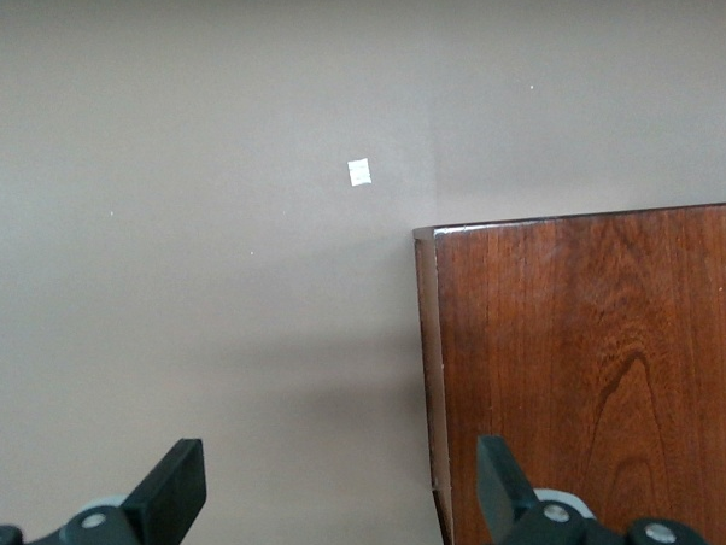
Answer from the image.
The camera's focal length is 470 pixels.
How far is the spot at pixel column 613, row 21 from me, looking through this camera? In centimetres, please. Reply in plain English.
Depth: 56.2 centimeters.

How far is the box at column 587, row 373 from me, looking through this camera? In centimetres, please. Reply in plain English.
Depth: 37.7 centimeters.

How far is the spot at pixel column 25, row 484 from me, looking through this camera? In centimetres, please. Reply in plain English.
Depth: 61.8 centimeters.

How far is the spot at pixel column 119, row 186 from me, looking through this camera? In centimetres, please. Reply in plain English.
Depth: 58.7 centimeters.

How far is the spot at pixel column 273, row 317 from me, looking through this camera? In centimetres, please. Reply in plain English.
Depth: 59.5 centimeters.

How far is the spot at pixel column 13, row 52 from me, looking through this camera? In centimetres, please. Reply in plain English.
Depth: 57.8 centimeters.

Can you tell how far the spot at pixel column 291, row 464 is from the camera? In centimetres, please. Reply in plain English.
Estimated at 60.8 centimeters.

Tell me how far into the scene the spot at pixel column 209, row 70 sits, measured from the camera. In centimetres, please. Reply in plain English.
Close to 57.5 centimeters.

